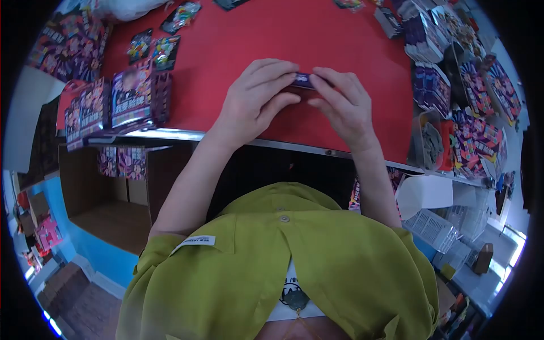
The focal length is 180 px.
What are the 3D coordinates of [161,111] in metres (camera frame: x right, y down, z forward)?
(-0.190, -0.104, 0.254)

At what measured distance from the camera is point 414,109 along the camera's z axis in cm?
31.9

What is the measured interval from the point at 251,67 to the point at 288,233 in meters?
0.197

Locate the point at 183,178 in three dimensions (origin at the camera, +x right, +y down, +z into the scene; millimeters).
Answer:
(-130, 13, 245)

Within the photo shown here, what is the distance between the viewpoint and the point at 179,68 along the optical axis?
0.856 ft

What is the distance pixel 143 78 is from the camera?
0.617ft

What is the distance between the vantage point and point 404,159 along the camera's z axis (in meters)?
0.325

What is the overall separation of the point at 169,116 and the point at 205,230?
23.1cm

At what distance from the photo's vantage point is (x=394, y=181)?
0.613 meters

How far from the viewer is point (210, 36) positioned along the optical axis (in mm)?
254

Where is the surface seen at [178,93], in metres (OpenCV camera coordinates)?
(-0.168, -0.143, 0.273)

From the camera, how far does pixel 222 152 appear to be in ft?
0.725

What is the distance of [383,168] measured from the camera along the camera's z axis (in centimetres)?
24.6

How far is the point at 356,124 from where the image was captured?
0.640ft
